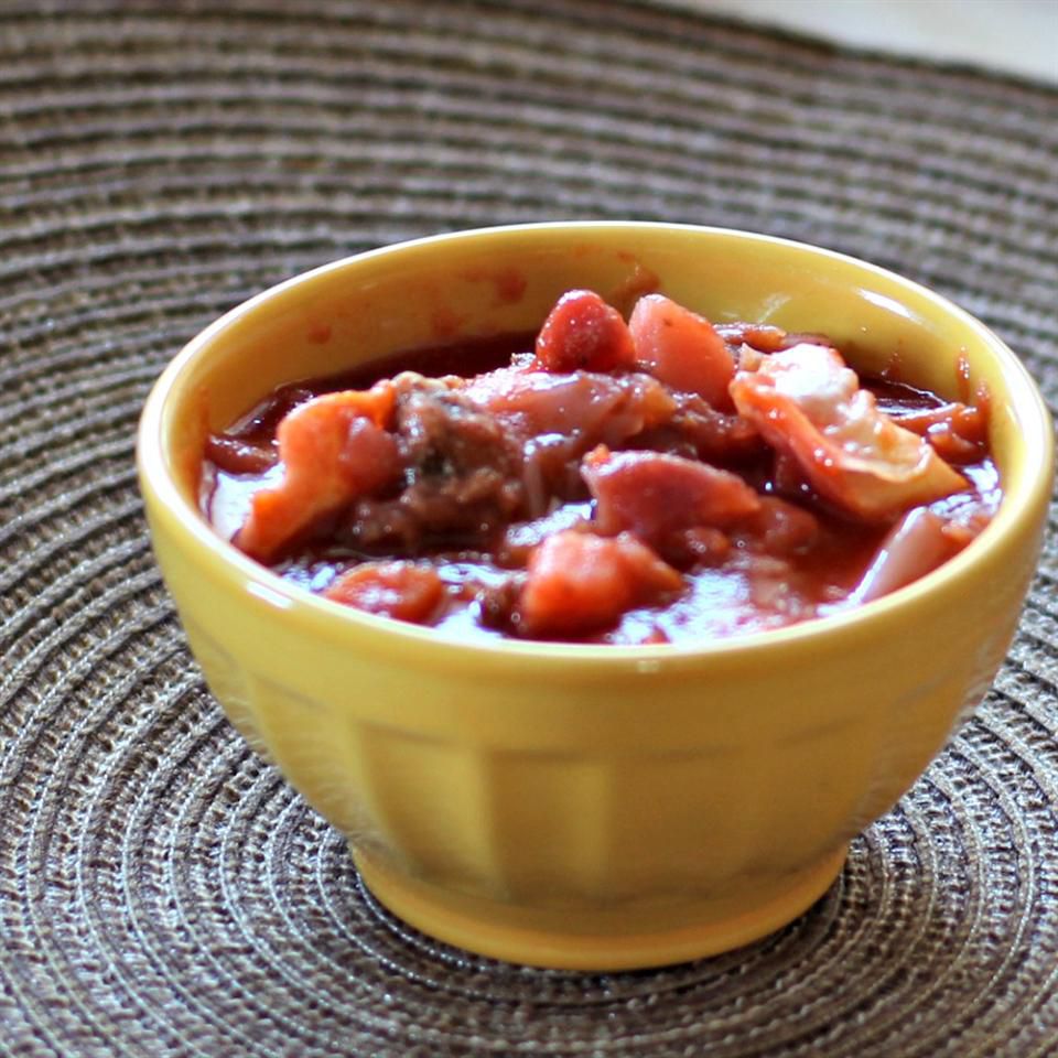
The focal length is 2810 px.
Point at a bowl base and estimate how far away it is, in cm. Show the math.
Location: (597, 925)
Opposite edges: (379, 902), (832, 882)
Apparent size = √((832 − 379)² + (902 − 882)²) = 453 px
True size ≈ 5.9 cm
Depth = focal length × true size ÷ apparent size = 2810 × 5.9 ÷ 453 = 36.6 cm
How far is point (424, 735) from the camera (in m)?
0.338
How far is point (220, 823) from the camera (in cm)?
39.3
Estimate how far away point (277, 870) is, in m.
0.385
